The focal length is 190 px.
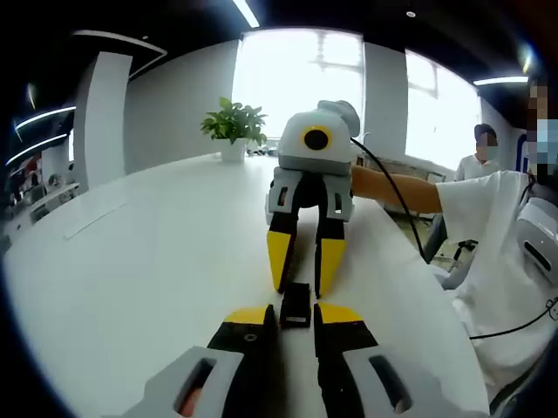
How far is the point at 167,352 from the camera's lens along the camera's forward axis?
7.7 cm

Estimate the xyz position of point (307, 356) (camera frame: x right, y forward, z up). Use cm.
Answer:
(1.2, 9.0, -8.5)

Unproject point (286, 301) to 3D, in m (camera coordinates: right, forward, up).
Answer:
(0.000, 0.128, -0.062)

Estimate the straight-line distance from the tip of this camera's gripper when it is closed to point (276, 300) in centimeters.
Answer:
1.8

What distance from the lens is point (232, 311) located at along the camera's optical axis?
120 millimetres

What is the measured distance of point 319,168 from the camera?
194 mm

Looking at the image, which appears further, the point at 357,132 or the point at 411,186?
the point at 411,186

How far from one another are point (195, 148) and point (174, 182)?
2.188 m

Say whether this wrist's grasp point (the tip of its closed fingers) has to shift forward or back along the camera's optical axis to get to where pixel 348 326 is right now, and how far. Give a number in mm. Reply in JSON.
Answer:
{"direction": "back", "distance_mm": 51}

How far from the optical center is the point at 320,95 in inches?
75.99

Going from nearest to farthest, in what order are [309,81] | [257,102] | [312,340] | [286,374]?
[286,374], [312,340], [309,81], [257,102]

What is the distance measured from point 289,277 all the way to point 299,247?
0.166 ft

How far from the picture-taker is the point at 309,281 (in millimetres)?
155

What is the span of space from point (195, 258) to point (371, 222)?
0.253 meters

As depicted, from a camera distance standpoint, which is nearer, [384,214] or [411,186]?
[411,186]

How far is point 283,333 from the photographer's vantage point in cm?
10.7

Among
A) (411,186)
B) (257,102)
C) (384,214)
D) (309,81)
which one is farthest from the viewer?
(257,102)

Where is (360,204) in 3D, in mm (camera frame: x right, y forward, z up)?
(148, 352, 29)

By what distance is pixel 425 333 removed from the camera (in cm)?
9.0

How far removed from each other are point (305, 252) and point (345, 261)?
44 mm

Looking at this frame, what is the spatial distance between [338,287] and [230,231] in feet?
0.492

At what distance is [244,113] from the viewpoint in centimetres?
84.6

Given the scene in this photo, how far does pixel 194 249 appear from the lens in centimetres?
18.7

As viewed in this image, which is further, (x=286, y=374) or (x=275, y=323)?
(x=275, y=323)

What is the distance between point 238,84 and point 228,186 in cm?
240.6

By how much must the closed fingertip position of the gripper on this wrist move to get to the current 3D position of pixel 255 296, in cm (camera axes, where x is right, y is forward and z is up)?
(-2.2, 1.2, -1.1)

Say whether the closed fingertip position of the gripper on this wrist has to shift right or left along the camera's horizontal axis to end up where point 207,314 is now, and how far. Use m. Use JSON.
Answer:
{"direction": "left", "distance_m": 0.056}
